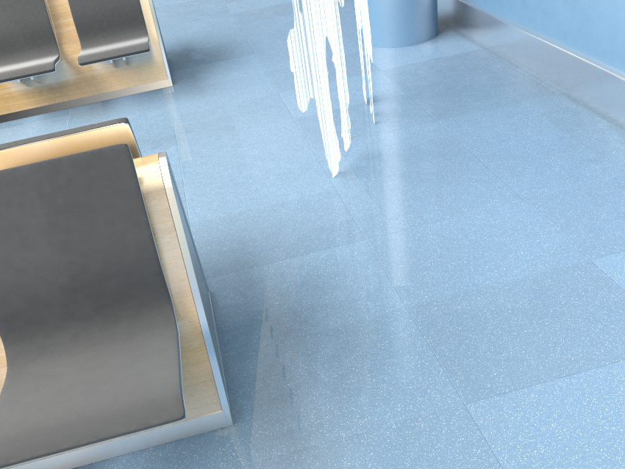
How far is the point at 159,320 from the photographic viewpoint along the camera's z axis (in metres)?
1.90

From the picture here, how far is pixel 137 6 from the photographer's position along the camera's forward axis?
4.69 metres

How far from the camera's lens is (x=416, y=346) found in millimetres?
2249

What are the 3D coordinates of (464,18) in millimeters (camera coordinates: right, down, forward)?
(1125, -1606, 4866)

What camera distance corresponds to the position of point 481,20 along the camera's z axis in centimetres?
461

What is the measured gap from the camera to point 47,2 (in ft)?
15.2

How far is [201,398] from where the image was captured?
79.7 inches

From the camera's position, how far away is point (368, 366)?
220 centimetres

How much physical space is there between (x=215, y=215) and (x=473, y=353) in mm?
1502

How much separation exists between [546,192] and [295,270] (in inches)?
47.2

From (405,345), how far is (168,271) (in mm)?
861

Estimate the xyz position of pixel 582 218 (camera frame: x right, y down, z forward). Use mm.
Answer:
(1124, -66, 2754)

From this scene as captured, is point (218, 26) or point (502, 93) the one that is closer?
point (502, 93)

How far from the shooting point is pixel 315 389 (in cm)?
214

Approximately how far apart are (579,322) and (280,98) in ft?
8.82

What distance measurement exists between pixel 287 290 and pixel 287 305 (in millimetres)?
97

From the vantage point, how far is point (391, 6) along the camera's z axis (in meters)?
4.76

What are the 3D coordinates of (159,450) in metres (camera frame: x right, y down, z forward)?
(-0.47, 0.67, 2.01)

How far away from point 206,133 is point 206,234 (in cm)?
120

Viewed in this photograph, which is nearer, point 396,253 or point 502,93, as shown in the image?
point 396,253

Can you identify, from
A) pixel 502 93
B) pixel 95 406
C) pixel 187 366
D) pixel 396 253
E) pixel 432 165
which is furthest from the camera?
pixel 502 93

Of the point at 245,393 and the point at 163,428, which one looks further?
the point at 245,393

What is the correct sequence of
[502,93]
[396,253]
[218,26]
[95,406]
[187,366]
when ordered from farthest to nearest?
[218,26]
[502,93]
[396,253]
[187,366]
[95,406]
